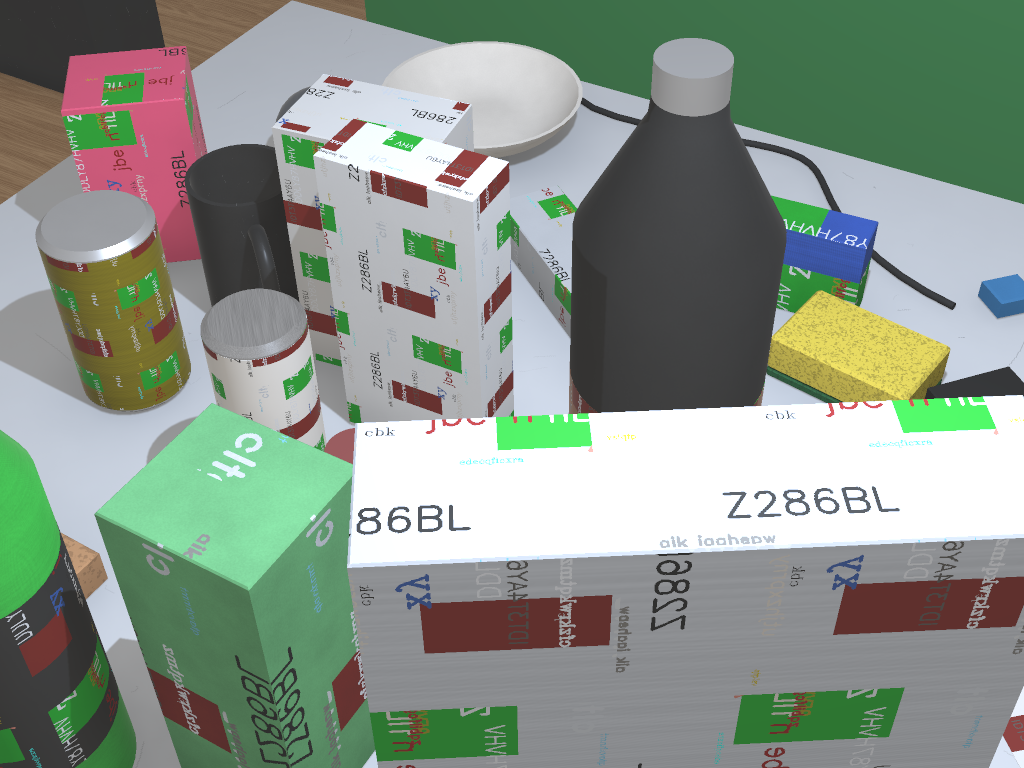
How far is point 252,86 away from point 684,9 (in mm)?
368

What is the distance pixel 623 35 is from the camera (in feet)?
3.90

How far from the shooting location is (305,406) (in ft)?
2.27

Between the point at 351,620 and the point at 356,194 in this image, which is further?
the point at 356,194

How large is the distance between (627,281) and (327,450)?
0.591 ft

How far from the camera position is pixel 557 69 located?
41.24 inches

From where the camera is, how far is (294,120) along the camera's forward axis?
0.74 m

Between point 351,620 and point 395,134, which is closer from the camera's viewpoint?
point 351,620

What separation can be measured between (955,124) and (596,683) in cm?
80.5

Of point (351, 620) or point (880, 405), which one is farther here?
point (351, 620)

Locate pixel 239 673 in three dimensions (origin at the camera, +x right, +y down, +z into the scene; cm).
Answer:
(-10.8, 11.5, 53.5)

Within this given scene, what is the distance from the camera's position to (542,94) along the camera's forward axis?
105.1 centimetres

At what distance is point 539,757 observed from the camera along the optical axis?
1.433 feet

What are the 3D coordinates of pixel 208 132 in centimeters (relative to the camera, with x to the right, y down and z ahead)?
(-23.5, -19.5, 104.1)

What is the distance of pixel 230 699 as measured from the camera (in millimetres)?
556

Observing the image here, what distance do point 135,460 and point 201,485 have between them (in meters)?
0.28

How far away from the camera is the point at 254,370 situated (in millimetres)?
660
